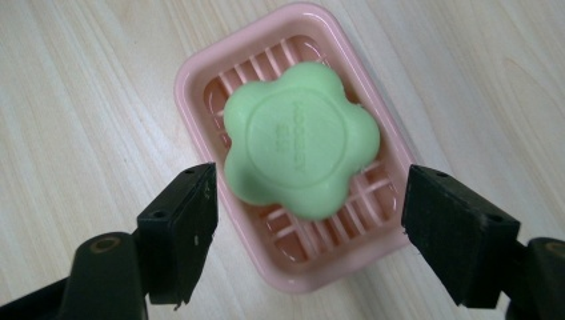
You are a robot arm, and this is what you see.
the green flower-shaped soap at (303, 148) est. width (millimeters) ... 61
